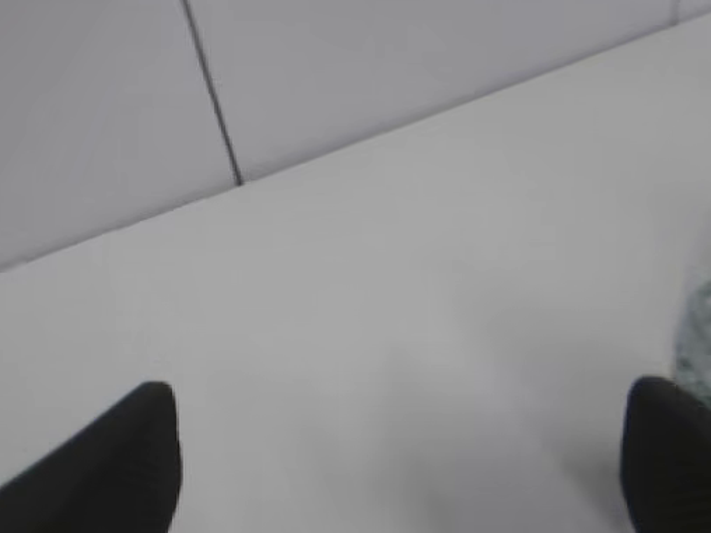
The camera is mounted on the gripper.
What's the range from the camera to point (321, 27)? I'd say 45.9 centimetres.
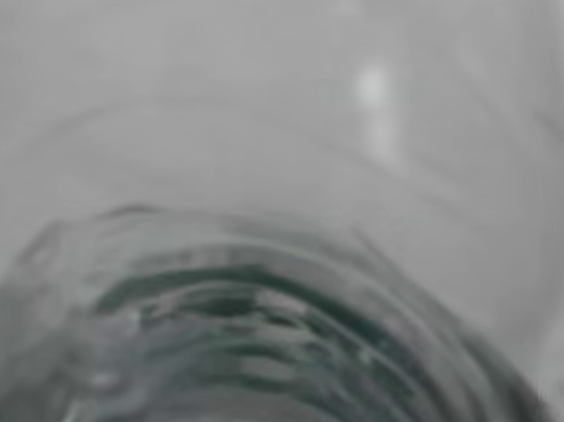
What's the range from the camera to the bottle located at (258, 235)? I'd say 24.4 centimetres.
